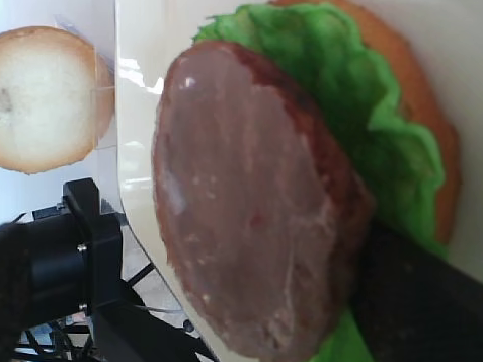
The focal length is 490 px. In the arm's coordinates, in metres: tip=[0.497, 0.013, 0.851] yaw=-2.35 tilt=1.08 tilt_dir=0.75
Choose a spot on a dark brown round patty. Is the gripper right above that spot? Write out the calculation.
Dark brown round patty: at (264, 208)
Going straight down, the gripper lands at: (236, 241)
Gap right in the picture ≈ 0.009 m
Gap up in the picture ≈ 0.013 m
Picture right, in the arm's axes = (cos(yaw), sin(yaw)) = (cos(-2.35), sin(-2.35)) = (-0.703, -0.711)
Picture up, in the arm's axes = (-sin(yaw), cos(yaw)) = (0.711, -0.703)
Move = gap right · picture right + gap up · picture up = 0.009 · (-0.703, -0.711) + 0.013 · (0.711, -0.703) = (0.003, -0.016) m
Goal = tip + move = (0.497, 0.013) + (0.003, -0.016) = (0.500, -0.003) m
Distance to move = √(0.003² + (-0.016)²) = 0.016 m
Lined up (within 0.02 m)? 0.016 < 0.02, so yes
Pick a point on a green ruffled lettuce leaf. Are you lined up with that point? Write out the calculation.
Green ruffled lettuce leaf: at (312, 41)
Going straight down, the gripper lands at: (236, 241)
Gap right in the picture ≈ -0.009 m, after correcting for the viewing angle (in raw pixels, the point is right of the landing spot)
Gap up in the picture ≈ 0.049 m
Picture right, in the arm's axes = (cos(yaw), sin(yaw)) = (cos(-2.35), sin(-2.35)) = (-0.703, -0.711)
Picture up, in the arm's axes = (-sin(yaw), cos(yaw)) = (0.711, -0.703)
Move = gap right · picture right + gap up · picture up = -0.009 · (-0.703, -0.711) + 0.049 · (0.711, -0.703) = (0.041, -0.028) m
Goal = tip + move = (0.497, 0.013) + (0.041, -0.028) = (0.538, -0.015) m
Distance to move = √(0.041² + (-0.028)²) = 0.050 m
Lined up (within 0.02 m)? 0.050 ≥ 0.02, so no
